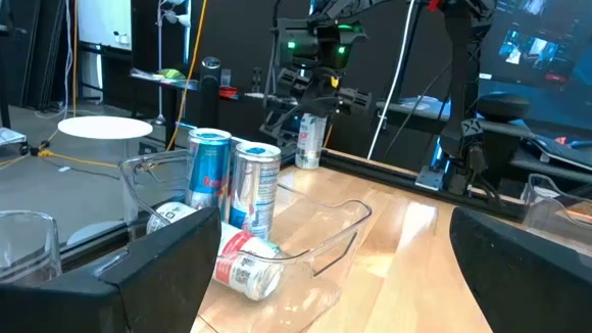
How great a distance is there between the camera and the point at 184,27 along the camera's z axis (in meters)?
3.173

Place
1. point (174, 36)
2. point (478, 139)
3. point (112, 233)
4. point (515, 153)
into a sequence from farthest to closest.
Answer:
point (174, 36) > point (515, 153) > point (478, 139) > point (112, 233)

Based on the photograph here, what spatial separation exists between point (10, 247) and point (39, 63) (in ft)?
14.428

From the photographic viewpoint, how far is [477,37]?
591 millimetres

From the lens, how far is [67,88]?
3687 mm

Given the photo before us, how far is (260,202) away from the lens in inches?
15.11

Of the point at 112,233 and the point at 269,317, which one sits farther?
the point at 112,233

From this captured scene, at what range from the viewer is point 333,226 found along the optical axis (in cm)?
52.8

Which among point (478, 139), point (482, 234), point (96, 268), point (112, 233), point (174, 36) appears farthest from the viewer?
point (174, 36)

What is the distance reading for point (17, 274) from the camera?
0.239m

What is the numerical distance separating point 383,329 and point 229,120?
262.1cm

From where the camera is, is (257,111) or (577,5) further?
(257,111)

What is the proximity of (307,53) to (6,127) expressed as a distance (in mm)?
3714

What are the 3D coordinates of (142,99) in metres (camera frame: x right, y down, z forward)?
(-1.689, -0.736, 3.622)

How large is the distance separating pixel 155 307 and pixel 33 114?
464.7 centimetres

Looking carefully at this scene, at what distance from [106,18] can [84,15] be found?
292 mm

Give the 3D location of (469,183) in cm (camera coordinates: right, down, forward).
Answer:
(36.5, 3.6, 69.3)

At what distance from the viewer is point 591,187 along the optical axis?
0.668 m

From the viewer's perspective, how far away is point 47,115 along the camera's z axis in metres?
3.675

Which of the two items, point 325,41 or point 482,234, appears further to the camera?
point 325,41

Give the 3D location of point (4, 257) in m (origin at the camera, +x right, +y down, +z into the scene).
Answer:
(-0.210, 0.066, 0.237)

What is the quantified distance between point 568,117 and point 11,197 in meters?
4.019

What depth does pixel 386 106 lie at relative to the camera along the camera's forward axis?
1.115 meters
